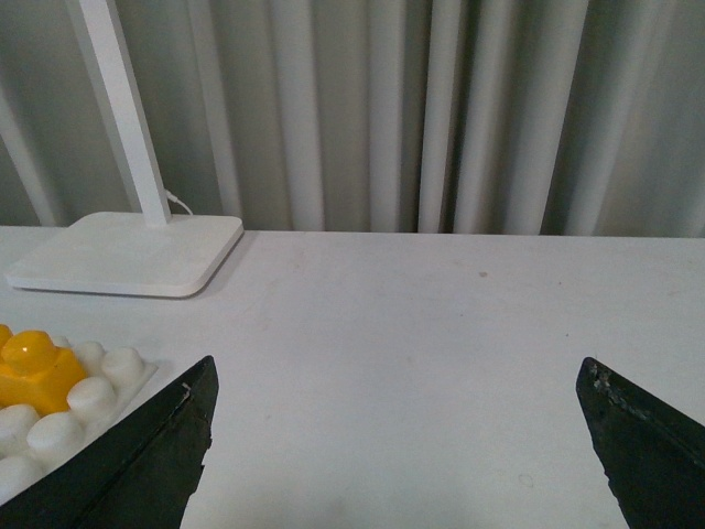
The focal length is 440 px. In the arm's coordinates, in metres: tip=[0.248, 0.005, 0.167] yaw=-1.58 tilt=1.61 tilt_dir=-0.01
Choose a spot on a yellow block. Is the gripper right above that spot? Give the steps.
Yellow block: at (40, 371)
Where the gripper would land: below the image
Gap right in the image ~ -0.198 m
Gap up in the image ~ 0.121 m
Image right, in the arm's axes = (cos(yaw), sin(yaw)) = (cos(-1.58), sin(-1.58)) = (-0.009, -1.000)
Image up, in the arm's axes = (-sin(yaw), cos(yaw)) = (1.000, -0.009)
Move = gap right * image right + gap up * image up = -0.198 * (-0.009, -1.000) + 0.121 * (1.000, -0.009) = (0.123, 0.197) m
Goal = tip + move = (0.248, 0.005) + (0.123, 0.197) = (0.371, 0.202) m
Distance to move = sqrt(0.123**2 + 0.197**2) = 0.232 m
Lined up (within 0.02 m)? 0.232 >= 0.02, so no
